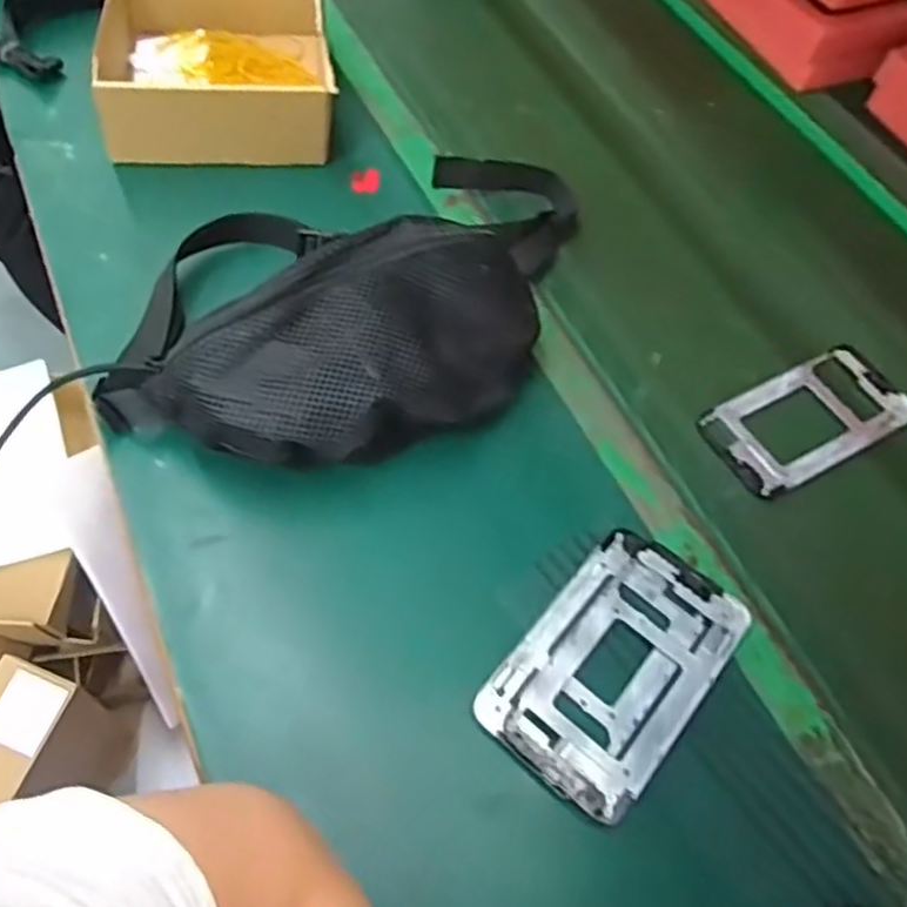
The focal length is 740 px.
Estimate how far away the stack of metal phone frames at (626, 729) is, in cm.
42.9
